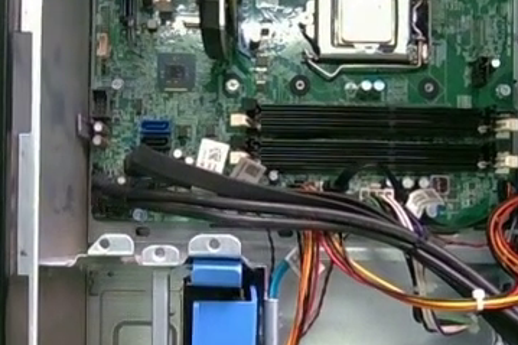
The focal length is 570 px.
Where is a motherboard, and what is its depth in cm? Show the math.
Position in the image: (287, 39)
Opposite edges: (94, 61), (512, 61)
Size in the image = 512 - 94 = 418 px
True size ~ 24.2 cm
Distance from the camera = focal length * true size / size in the image = 570 * 24.2 / 418 = 33.0 cm
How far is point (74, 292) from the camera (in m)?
0.312
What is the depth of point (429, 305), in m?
0.249
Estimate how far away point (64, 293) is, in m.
0.294
